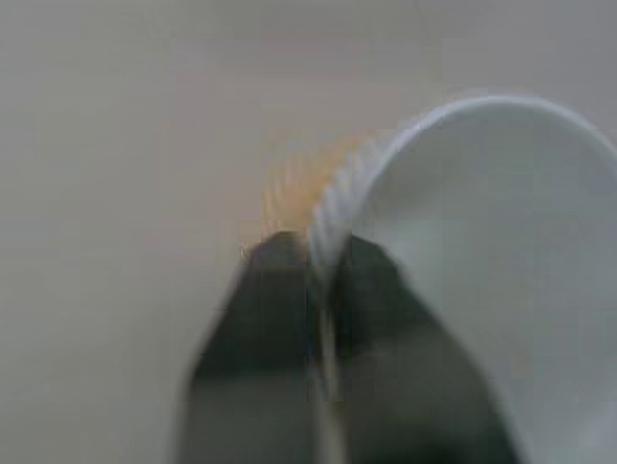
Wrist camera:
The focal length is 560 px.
(1) Depth order question: does the surface at (x=219, y=68) come after the surface at (x=37, y=206) going away from the camera? Write 1 for yes and 0 for no.
Solution: 1
(2) Tell me how far it is between the surface at (x=219, y=68) and the surface at (x=284, y=23). In centimetres, please.
Solution: They're about 2.7cm apart.
(3) hey which is further back, the surface at (x=284, y=23) or the surface at (x=382, y=283)
Solution: the surface at (x=284, y=23)
(4) I need to know which is nearer the camera, the surface at (x=166, y=43) or the surface at (x=360, y=267).
Solution: Going with the surface at (x=360, y=267).
(5) Estimate the real-world distance between the surface at (x=37, y=206) and the surface at (x=166, y=43). In centimetres, please.
Solution: The distance is about 6.0cm.
(6) Does the surface at (x=426, y=21) sit beyond the 30cm mark from the camera? Write 1 for yes and 0 for no.
Solution: 0
